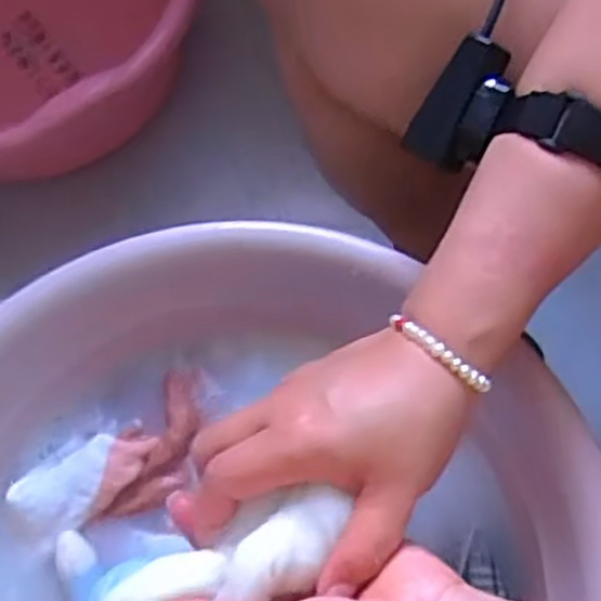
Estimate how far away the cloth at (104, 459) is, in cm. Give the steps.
Edges: (12, 512), (201, 384)
Real size ≈ 13.8 cm
Size in the image = √((201 − 12)² + (512 − 384)²) = 228 px
Focal length ≈ 820 px
Distance from the camera = focal length × real size ÷ size in the image = 820 × 13.8 ÷ 228 = 49.6 cm
